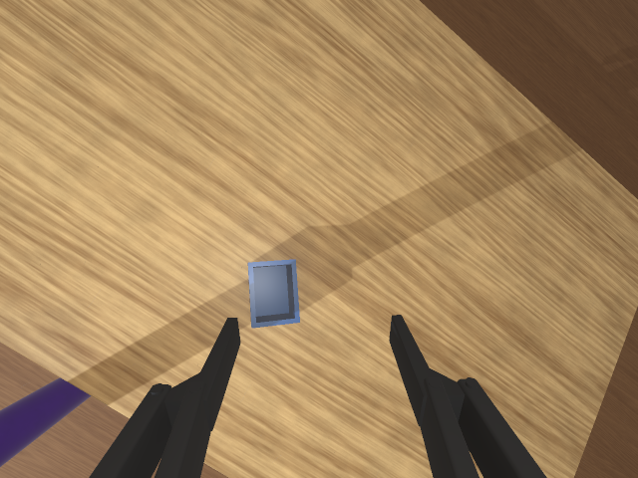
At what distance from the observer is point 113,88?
0.479m

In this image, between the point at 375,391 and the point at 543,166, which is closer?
the point at 375,391

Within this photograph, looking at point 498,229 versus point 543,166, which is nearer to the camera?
point 498,229

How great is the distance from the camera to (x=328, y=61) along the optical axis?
0.574m

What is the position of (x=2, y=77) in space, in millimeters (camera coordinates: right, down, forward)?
(-470, -240, 445)

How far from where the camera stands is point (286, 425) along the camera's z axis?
482 mm

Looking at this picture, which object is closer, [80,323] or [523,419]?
[80,323]

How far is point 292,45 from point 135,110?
0.989 ft

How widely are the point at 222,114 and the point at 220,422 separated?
50.0 cm

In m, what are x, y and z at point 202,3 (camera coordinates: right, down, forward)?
(-0.205, -0.416, 0.530)

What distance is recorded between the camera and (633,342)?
4.835ft

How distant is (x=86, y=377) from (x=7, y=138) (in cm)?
36.6

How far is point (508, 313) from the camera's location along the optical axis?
604mm

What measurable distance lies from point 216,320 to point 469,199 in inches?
20.92

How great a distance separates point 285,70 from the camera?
1.810ft

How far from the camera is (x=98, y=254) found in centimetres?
44.8

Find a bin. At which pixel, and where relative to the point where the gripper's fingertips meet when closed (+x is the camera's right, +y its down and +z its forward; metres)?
[273,293], offset (-0.073, 0.039, 0.330)

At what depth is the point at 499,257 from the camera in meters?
0.615
